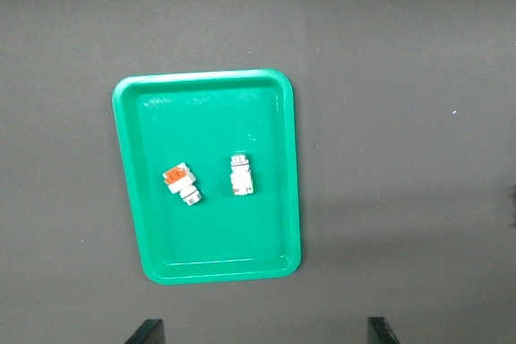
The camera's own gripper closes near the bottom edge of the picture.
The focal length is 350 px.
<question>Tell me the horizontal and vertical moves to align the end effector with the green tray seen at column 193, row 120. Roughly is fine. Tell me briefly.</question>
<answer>Just 0.14 m left and 0.17 m up.</answer>
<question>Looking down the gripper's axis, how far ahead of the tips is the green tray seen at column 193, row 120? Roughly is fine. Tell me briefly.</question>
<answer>Approx. 0.39 m.</answer>
